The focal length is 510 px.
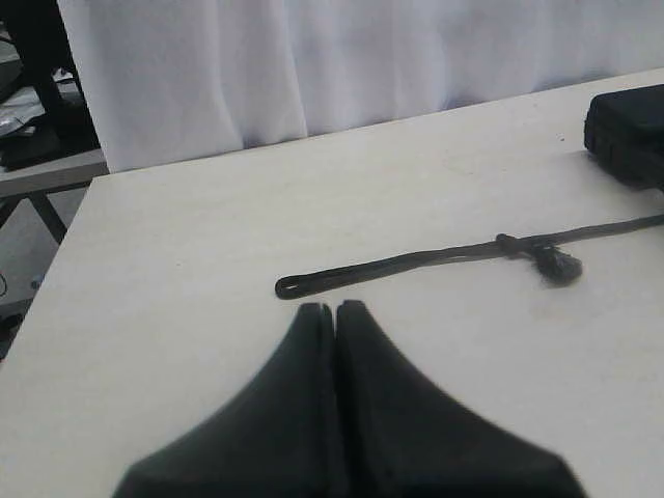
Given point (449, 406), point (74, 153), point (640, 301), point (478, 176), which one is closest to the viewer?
point (449, 406)

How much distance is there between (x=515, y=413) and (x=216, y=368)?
198mm

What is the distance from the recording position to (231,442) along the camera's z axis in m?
0.062

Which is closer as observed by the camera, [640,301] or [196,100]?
[640,301]

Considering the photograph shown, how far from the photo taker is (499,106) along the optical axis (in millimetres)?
667

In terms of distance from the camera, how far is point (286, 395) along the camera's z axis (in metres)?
0.076

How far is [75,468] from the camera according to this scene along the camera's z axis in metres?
0.312

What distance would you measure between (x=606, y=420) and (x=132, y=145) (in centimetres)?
56.9

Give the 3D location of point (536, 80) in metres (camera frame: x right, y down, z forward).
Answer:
(0.276, -0.194, 0.687)

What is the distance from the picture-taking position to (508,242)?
43.1 cm

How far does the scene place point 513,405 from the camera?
30.8 cm

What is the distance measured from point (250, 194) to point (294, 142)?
128 mm

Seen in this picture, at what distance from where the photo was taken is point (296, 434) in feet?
0.211

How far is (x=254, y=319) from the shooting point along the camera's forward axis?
15.63 inches

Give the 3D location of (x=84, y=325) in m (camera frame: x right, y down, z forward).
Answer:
(-0.199, 0.081, 0.418)

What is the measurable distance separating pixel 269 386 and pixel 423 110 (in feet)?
2.090

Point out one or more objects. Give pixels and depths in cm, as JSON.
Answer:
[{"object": "dark stand", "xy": [42, 83], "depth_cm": 69.5}]

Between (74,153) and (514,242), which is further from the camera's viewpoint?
(74,153)
